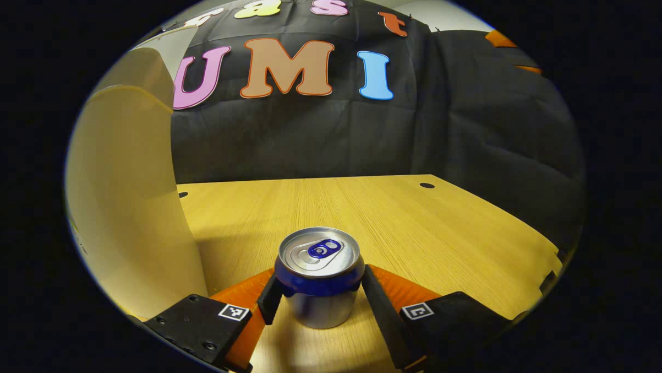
What's the z-distance of the pop can at x=318, y=276 from the camera? Answer: around 4 inches
Let me know the depth of the spot at x=285, y=190. Answer: around 19 inches
Of the two, the spot at x=417, y=112 and the spot at x=282, y=260, which is closest to the camera? Answer: the spot at x=282, y=260
Quick one: depth of the spot at x=296, y=113? Answer: around 21 inches
Which is closer to where the photo was taken from, the spot at x=190, y=171 or the spot at x=284, y=231? Answer: the spot at x=284, y=231
What's the distance to the spot at x=370, y=99 from the camera position? Answer: around 23 inches
Between the pop can at x=318, y=276 and the spot at x=296, y=113, what's the distance? Answer: around 23 inches
